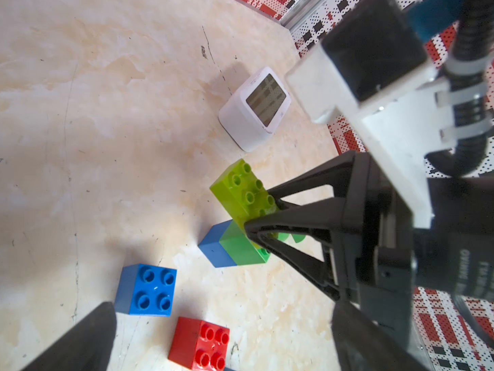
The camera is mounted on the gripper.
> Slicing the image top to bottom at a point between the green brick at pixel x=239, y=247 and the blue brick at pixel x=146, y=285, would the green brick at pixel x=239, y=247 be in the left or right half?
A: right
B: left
A
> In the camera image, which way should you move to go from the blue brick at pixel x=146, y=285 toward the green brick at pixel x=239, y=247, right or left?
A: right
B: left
A
